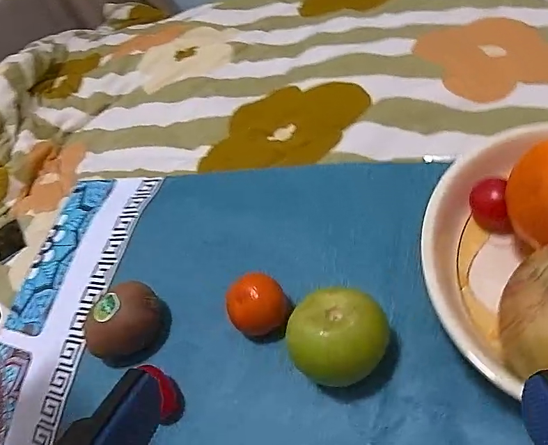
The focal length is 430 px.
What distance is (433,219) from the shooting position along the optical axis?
226 mm

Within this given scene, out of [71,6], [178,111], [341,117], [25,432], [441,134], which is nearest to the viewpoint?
[25,432]

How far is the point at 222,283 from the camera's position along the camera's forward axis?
295 mm

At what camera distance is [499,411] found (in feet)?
0.584

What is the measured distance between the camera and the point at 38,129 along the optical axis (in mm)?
973

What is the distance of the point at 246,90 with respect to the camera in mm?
821

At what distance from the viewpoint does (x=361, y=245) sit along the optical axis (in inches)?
10.89

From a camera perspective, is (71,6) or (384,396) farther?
(71,6)

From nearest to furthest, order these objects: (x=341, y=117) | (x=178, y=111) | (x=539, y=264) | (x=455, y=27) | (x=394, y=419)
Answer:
(x=539, y=264) < (x=394, y=419) < (x=341, y=117) < (x=455, y=27) < (x=178, y=111)

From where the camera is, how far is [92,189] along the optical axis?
1.432 ft

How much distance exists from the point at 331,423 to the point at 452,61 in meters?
0.669

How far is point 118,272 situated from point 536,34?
0.808 metres

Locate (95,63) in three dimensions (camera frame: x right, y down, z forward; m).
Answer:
(-0.546, -0.474, 1.141)

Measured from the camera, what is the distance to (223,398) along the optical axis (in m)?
0.239

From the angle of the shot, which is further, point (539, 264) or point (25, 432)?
point (25, 432)

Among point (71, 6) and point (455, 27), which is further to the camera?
point (71, 6)

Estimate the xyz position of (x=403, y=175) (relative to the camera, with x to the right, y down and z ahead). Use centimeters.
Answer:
(9.5, -3.6, 30.6)

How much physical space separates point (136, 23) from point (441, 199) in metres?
1.548

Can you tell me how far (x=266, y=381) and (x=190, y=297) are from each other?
90 mm

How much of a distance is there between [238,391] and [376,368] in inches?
3.26

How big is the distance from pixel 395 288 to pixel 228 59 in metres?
0.823

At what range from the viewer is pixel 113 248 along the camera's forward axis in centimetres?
36.3

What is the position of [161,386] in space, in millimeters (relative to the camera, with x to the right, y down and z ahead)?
(-71, 96, 239)
